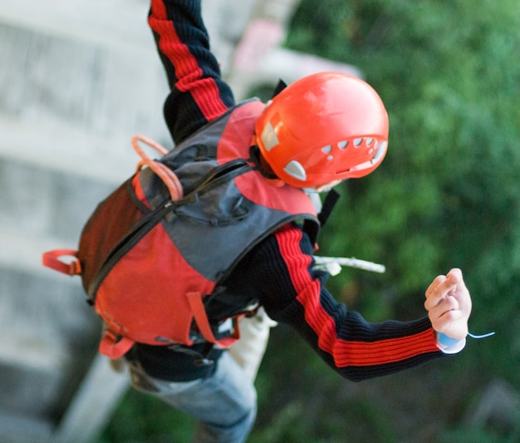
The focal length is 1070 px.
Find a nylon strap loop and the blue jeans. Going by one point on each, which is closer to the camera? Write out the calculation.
Nylon strap loop: pixel (158, 166), depth ≈ 183.1 cm
Blue jeans: pixel (209, 400), depth ≈ 224.6 cm
Compare the depths: 183.1 < 224.6
Closer: nylon strap loop
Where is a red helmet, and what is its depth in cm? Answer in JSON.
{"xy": [323, 130], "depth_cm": 172.7}
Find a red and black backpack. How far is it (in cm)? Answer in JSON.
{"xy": [178, 236], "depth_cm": 182.2}
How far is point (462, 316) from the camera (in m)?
1.573
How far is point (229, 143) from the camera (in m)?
1.845
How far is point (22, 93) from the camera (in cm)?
248.1
